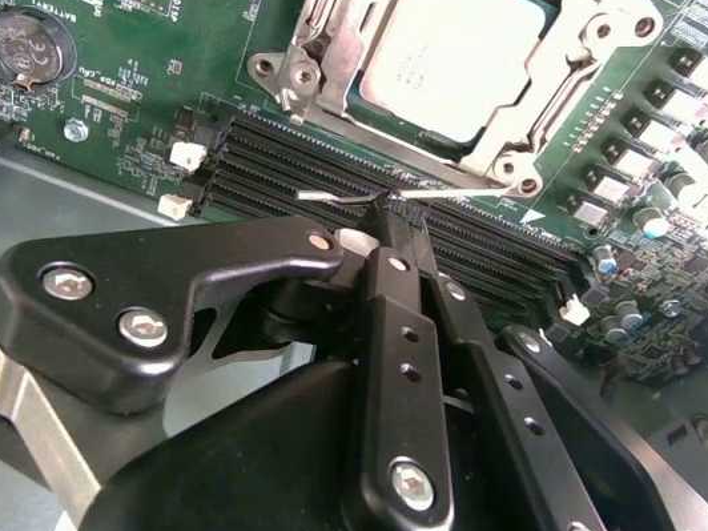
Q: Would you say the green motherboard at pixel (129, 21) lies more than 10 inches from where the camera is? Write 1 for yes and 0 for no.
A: 0
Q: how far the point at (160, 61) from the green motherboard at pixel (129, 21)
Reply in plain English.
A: Just about 0.5 inches.
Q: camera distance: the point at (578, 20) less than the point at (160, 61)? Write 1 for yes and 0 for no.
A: 1
